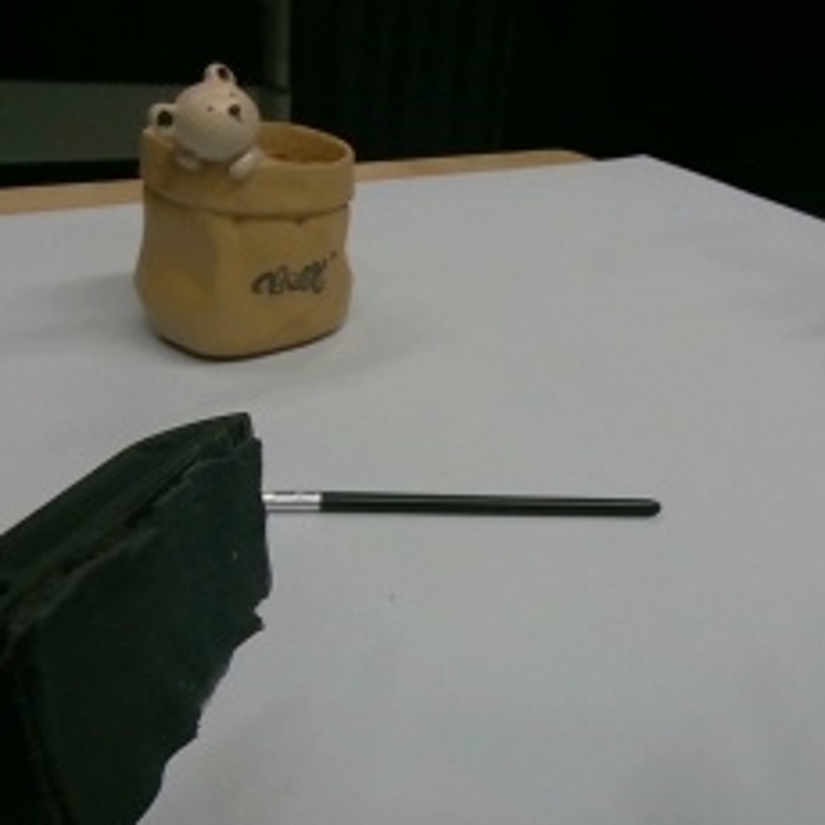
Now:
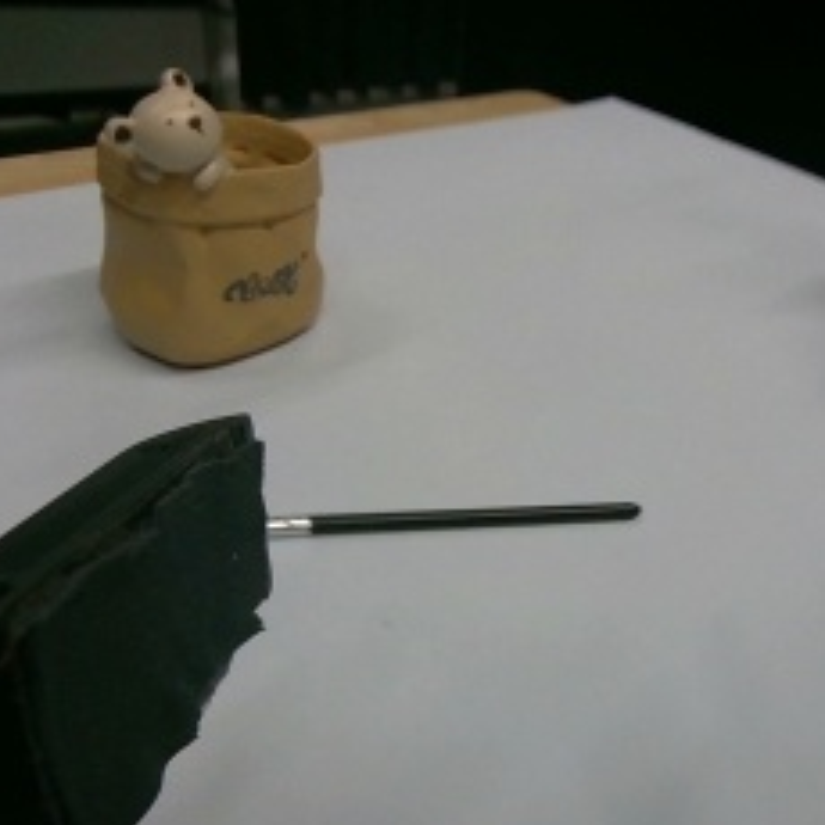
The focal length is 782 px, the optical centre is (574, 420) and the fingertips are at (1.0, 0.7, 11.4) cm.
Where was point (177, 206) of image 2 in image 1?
[212, 194]
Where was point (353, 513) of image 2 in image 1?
[367, 492]
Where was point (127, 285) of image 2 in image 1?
[160, 275]
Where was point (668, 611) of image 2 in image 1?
[686, 604]
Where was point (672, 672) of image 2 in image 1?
[687, 663]
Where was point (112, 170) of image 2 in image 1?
[154, 161]
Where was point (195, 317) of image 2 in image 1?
[223, 307]
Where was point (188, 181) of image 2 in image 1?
[224, 169]
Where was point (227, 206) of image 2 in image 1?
[260, 197]
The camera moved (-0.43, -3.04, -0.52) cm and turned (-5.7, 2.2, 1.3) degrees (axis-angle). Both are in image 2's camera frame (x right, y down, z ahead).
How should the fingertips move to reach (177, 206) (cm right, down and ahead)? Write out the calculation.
Same point in image 1: (212, 194)
Lens distortion: small
With the camera's turn undone = (212, 194) rotated by (5.7, -2.2, -1.3) degrees = (155, 111)
Shift in y = 111 − 206 = -95 px
Pixels from centre = 111 − 420 = -309 px
Depth = (focal length × move down − pixels from centre × move ahead) / shift = (782 × (-3.04) − (-309) × (-0.52)) / (-95) = (-2377.28 − 160.68) / (-95) = -2537.96 / (-95) = 26.7 cm
Right of the camera ≈ -13.7 cm
Down from the camera ≈ -7.4 cm
From the fingertips = (right, down, depth) − fingertips = (-13.7, -7.4, 26.7) − (1.0, 0.7, 11.4) = (-14.7, -8.1, 15.3) cm
Between the fingers? no
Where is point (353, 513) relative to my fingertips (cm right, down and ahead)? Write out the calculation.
Same point in image 1: (367, 492)
Lens distortion: small
With the camera's turn undone = (367, 492) rotated by (5.7, -2.2, -1.3) degrees = (336, 419)
Shift in y = 419 − 513 = -94 px
Pixels from centre = 419 − 420 = -1 px
Depth = (focal length × move down − pixels from centre × move ahead) / shift = (782 × (-3.04) − (-1) × (-0.52)) / (-94) = (-2377.28 − 0.52) / (-94) = -2377.8 / (-94) = 25.3 cm
Right of the camera = (x − centre x) × depth / focal length = (353 − 574) × 25.3 / 782 = -7.2 cm
Down from the camera = (y − centre y) × depth / focal length = (513 − 420) × 25.3 / 782 = 3.0 cm
From the fingertips = (right, down, depth) − fingertips = (-7.2, 3.0, 25.3) − (1.0, 0.7, 11.4) = (-8.2, 2.3, 13.9) cm
Between the fingers? no
